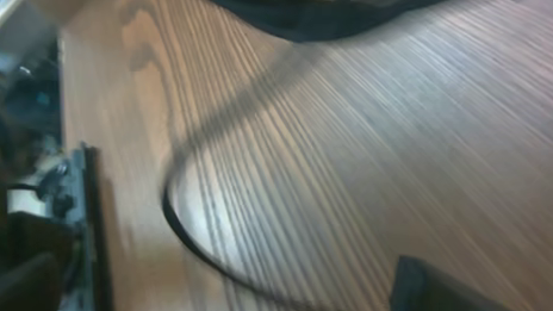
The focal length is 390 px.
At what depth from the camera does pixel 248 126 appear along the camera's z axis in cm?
34.2

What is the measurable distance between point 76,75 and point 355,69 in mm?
471

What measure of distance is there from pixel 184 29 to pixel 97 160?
193 millimetres

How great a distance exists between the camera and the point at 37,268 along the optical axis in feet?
0.262

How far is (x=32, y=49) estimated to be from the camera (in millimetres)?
1849

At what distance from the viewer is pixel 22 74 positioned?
1.917m

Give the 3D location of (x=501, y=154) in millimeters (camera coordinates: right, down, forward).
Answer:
(126, -1, 233)

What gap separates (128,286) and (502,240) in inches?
11.39

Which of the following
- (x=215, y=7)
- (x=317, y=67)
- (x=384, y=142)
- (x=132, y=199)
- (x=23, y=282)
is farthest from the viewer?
(x=215, y=7)

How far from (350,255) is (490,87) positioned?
13.4 cm

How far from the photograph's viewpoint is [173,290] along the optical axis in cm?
31.4

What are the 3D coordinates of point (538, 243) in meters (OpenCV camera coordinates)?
(0.129, 0.043, 0.210)

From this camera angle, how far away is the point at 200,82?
40.1cm

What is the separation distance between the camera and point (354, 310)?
0.240 metres

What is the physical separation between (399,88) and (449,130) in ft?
0.155

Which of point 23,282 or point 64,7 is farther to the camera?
point 64,7

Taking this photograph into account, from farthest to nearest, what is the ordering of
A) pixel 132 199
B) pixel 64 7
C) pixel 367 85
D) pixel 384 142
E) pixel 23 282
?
pixel 64 7, pixel 132 199, pixel 367 85, pixel 384 142, pixel 23 282

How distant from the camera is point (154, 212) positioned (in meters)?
0.362

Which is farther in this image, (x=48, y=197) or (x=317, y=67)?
(x=48, y=197)

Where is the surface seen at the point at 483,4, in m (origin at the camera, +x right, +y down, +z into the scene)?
(0.140, -0.104, 0.274)

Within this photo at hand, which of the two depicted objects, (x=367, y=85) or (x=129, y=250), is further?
(x=129, y=250)

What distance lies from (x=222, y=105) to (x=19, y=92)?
7.009 ft

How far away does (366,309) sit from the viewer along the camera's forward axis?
23.7 centimetres
